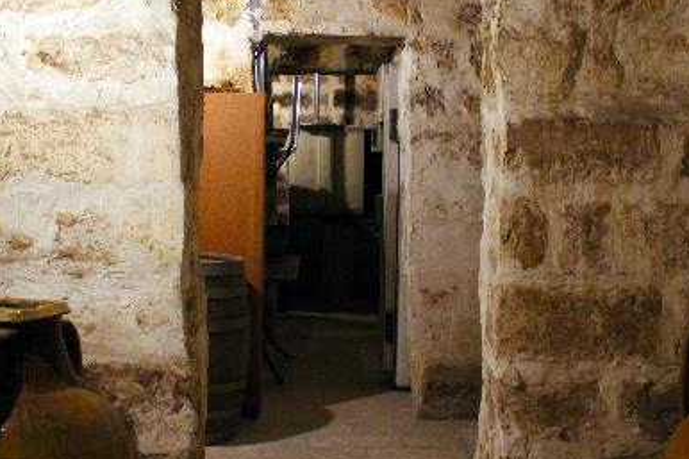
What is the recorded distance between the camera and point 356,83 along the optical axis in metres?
9.04

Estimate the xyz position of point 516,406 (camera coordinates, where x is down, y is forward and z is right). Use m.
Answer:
(0.40, 2.36, 0.38)

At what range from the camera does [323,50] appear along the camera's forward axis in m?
5.27

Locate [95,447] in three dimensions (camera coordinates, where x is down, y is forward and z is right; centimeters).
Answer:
(42, 199, -48)

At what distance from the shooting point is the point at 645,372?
2.35 meters

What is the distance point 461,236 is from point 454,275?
17 cm

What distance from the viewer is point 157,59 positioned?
2344 millimetres

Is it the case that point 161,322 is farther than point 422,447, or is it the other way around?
point 422,447

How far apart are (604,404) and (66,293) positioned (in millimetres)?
1239

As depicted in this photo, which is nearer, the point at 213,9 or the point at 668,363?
the point at 668,363

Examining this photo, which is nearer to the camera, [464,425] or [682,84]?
[682,84]

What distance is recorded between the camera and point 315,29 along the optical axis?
14.7 ft

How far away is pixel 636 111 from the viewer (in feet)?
7.71

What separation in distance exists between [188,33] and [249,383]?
226 cm

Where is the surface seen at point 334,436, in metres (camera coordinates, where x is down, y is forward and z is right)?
(0.82, 4.12, -0.04)

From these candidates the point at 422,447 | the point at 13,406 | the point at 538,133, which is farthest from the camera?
the point at 422,447

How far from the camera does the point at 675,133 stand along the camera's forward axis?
2.35 meters

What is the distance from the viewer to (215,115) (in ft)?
14.2

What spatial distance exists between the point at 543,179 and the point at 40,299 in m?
1.16

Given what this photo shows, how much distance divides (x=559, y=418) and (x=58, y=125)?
51.5 inches

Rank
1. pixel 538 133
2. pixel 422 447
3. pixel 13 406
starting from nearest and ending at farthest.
pixel 13 406
pixel 538 133
pixel 422 447

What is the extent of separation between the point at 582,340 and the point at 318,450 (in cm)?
177

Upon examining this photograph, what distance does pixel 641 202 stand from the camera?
235 centimetres
